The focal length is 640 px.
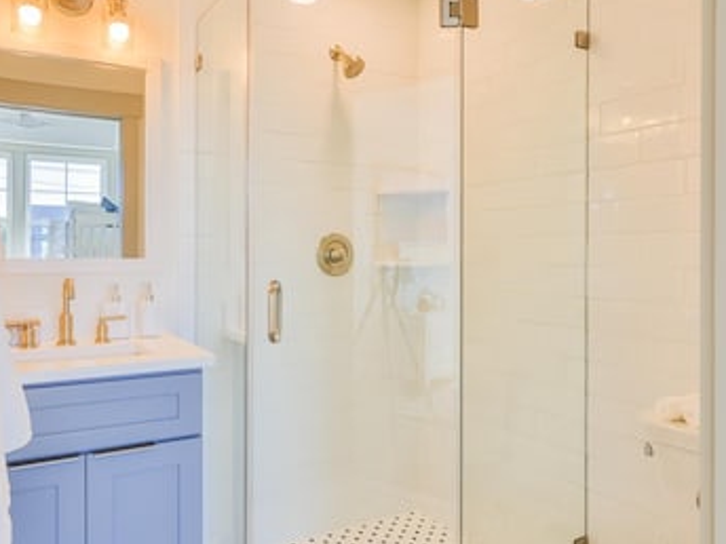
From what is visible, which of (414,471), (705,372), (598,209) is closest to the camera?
(705,372)

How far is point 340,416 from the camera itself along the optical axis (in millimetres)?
2647

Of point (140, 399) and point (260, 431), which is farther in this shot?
point (260, 431)

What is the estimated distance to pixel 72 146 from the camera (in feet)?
7.16

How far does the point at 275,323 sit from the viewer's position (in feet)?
8.06

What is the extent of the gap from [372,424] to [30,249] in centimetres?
148

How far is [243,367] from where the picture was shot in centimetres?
235

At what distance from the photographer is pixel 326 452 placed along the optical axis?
8.53 ft

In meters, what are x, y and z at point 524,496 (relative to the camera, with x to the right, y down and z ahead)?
(0.58, 0.81, 2.27)

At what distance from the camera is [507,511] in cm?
230

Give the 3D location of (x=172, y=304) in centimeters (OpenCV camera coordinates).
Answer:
(-72, 13, 236)

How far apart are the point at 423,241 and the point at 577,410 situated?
889 millimetres

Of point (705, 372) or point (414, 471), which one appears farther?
point (414, 471)

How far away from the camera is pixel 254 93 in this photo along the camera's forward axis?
2430 mm

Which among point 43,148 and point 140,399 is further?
point 43,148

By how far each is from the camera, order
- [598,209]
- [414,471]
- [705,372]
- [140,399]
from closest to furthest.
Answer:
[705,372] → [140,399] → [598,209] → [414,471]

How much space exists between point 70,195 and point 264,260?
2.34 ft

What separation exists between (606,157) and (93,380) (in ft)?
5.47

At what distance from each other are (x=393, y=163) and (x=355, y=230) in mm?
319

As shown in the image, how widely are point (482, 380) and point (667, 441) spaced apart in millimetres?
850

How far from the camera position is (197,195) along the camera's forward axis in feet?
8.05

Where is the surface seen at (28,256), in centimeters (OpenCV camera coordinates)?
(-110, -5, 207)

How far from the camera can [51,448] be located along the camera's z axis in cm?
158
